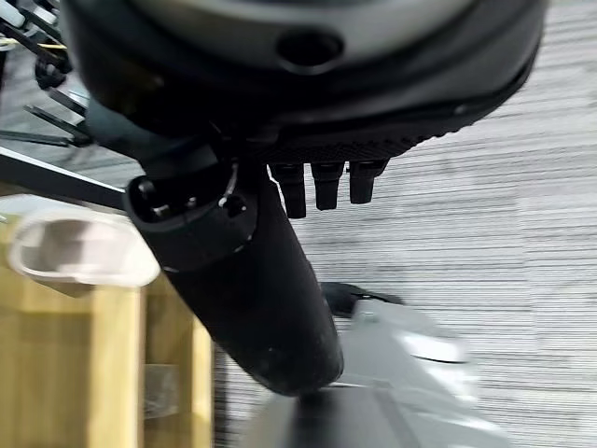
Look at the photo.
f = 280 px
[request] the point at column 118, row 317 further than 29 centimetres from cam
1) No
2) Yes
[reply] 2
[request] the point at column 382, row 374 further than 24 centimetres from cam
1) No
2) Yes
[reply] 1
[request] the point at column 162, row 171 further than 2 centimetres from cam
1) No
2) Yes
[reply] 2
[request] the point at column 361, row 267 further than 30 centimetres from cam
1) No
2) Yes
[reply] 2
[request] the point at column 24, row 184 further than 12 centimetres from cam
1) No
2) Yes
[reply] 2
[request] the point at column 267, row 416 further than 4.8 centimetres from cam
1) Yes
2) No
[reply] 1
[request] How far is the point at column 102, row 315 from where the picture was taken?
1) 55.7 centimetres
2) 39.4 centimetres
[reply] 2
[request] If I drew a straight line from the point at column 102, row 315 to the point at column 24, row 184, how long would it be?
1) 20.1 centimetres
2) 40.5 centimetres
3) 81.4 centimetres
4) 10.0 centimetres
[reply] 1
